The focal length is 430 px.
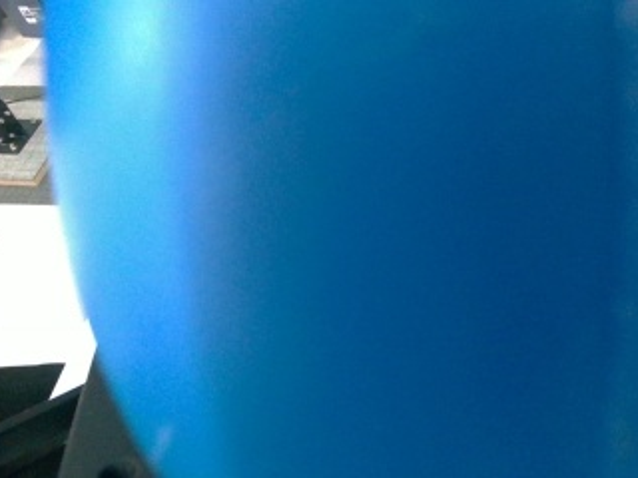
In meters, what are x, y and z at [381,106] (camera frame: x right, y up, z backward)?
(0.006, 0.012, -0.039)

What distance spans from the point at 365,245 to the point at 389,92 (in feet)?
0.046

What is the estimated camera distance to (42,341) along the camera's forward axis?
104.6 centimetres

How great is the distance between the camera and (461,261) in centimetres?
4.0

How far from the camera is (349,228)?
0.133ft

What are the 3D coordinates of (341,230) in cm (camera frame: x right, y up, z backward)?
(0.2, 0.1, -4.1)

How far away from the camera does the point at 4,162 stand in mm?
1418

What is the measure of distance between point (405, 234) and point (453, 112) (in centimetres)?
1.1

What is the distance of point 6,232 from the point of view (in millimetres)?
1268

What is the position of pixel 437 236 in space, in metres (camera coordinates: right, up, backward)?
(0.011, 0.000, -0.040)

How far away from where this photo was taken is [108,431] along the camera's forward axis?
6.0 centimetres

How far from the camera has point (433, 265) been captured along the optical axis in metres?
0.040

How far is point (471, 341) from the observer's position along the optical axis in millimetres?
42

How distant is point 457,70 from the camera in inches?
1.47
